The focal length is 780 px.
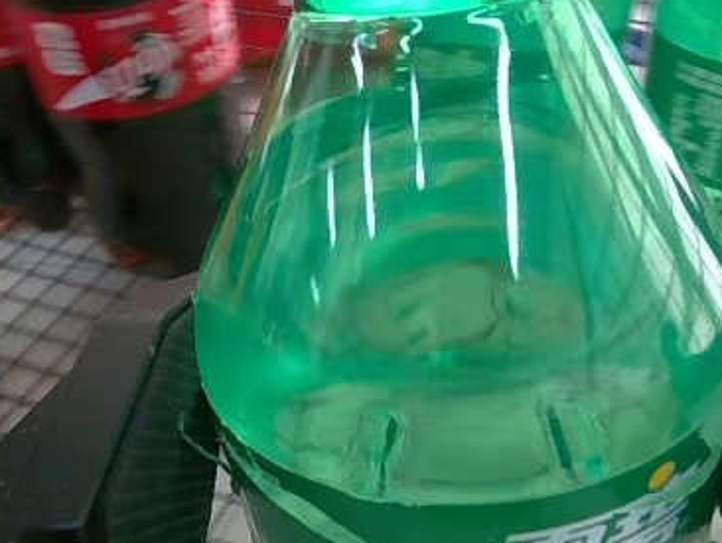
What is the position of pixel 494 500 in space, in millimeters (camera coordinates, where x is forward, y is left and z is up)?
(65, -11, -19)

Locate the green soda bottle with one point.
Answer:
[468,378]

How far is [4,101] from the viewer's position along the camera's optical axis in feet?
0.861

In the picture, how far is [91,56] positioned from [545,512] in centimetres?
19.7

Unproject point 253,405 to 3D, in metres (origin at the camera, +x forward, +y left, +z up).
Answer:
(0.070, 0.010, -0.012)

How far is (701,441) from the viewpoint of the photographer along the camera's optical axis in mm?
69

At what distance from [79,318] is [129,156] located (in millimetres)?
72

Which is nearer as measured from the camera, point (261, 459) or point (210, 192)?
point (261, 459)

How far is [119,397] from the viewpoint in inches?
2.70

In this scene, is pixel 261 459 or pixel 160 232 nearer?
pixel 261 459

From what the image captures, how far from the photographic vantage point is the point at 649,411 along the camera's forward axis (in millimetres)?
66

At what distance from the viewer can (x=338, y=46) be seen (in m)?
0.066

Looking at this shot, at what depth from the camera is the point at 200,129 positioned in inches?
9.69

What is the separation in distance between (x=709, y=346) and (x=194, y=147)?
0.202m

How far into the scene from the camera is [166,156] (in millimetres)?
243

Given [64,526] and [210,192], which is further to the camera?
[210,192]

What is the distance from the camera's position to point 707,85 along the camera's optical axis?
0.581ft

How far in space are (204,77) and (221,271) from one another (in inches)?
7.05
